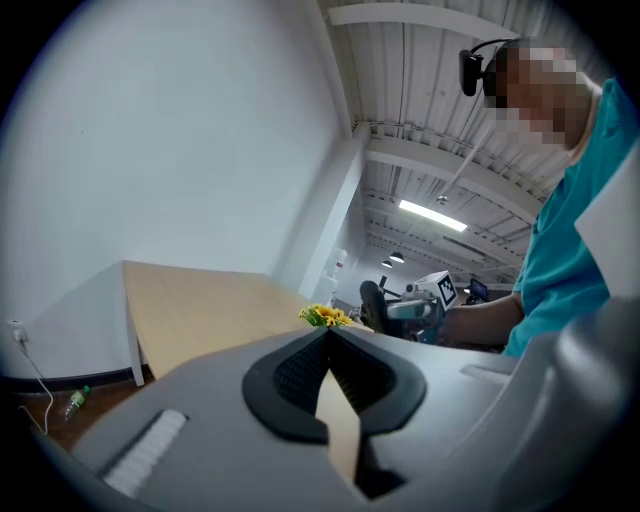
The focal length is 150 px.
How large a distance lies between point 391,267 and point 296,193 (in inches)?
157.93

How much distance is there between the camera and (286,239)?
140.0cm

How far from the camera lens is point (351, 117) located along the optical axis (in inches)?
55.85

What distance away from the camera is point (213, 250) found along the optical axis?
2.529ft

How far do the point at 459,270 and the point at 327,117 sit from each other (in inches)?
224.35

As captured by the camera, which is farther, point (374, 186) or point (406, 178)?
point (374, 186)

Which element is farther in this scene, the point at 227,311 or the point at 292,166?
the point at 292,166

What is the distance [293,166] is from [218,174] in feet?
2.063

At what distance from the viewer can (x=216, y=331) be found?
0.378 metres

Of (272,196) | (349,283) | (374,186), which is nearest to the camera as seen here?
(272,196)

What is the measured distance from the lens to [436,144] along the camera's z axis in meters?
1.358

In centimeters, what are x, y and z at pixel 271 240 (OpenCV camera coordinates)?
(-41.4, -13.0, 121.8)

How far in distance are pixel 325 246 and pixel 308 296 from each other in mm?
636

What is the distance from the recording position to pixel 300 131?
3.194 ft

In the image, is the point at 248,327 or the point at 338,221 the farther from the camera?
the point at 338,221

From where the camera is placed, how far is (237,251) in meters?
0.938

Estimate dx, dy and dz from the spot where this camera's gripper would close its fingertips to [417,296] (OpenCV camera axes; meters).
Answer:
(0.194, 0.032, 0.171)

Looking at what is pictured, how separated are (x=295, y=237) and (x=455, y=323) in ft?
4.738

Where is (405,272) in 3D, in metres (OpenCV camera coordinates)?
(2.575, 0.503, 4.260)

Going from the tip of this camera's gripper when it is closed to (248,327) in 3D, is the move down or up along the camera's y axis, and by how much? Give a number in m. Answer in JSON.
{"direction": "down", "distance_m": 0.201}

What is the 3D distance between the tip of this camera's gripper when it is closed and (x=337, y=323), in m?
0.419

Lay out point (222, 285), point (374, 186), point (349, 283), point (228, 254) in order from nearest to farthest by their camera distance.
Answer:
point (222, 285), point (228, 254), point (374, 186), point (349, 283)

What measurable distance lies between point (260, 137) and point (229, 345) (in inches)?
40.80

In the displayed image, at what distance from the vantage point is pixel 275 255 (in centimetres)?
134.6

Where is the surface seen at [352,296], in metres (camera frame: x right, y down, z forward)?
(0.978, 1.269, 4.588)

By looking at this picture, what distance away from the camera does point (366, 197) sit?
3493mm

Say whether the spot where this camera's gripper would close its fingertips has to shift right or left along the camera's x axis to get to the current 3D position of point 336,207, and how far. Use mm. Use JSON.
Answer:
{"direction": "right", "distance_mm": 155}
